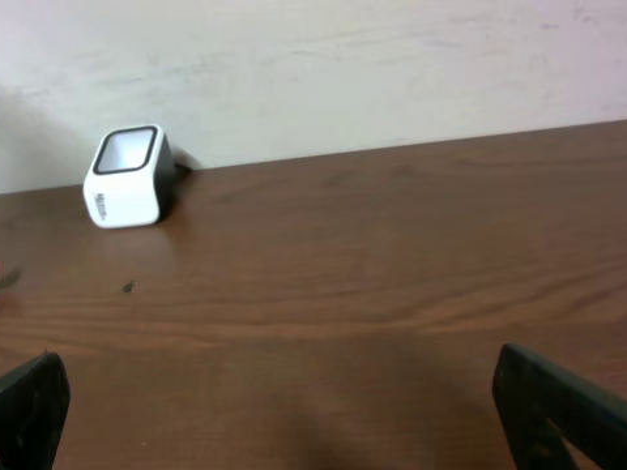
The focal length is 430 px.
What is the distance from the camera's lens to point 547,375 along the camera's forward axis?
0.083 metres

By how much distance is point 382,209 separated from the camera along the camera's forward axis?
46.8 cm

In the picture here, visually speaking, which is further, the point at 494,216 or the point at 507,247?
the point at 494,216

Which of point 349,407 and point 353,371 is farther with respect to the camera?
point 353,371

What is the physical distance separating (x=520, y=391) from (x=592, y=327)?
10.42 inches

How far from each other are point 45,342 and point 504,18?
23.71 inches

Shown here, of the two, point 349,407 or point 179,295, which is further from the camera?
point 179,295

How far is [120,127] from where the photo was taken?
1.903 feet

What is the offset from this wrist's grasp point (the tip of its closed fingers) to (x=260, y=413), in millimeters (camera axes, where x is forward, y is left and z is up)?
(176, 25, -80)

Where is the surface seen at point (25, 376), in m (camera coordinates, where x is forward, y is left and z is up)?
(0.076, 0.055, -0.027)

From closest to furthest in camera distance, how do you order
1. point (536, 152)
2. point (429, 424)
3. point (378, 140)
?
point (429, 424) < point (536, 152) < point (378, 140)

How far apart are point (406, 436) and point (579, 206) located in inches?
12.13

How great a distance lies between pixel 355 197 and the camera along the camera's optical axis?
0.496m

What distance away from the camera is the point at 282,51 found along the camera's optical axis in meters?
0.534

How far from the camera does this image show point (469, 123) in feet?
1.937

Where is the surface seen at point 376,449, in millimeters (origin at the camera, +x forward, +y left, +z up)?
(246, -36, -123)

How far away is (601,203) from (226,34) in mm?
454

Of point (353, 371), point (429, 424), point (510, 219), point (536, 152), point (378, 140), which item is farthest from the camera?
point (378, 140)

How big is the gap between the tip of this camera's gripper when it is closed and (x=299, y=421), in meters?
0.188

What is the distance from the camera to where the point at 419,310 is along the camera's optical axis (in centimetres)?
33.7

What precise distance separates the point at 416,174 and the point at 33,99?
0.530 m

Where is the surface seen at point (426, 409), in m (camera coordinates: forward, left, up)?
(0.265, -0.068, -0.106)

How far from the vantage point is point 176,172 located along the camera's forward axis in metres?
0.616

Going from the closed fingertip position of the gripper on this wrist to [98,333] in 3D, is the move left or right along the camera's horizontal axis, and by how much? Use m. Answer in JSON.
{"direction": "left", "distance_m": 0.174}

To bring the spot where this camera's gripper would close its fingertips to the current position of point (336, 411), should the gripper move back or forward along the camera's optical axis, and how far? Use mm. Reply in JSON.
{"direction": "forward", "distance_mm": 173}

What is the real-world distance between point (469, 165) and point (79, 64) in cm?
52.1

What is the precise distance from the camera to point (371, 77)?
0.555 m
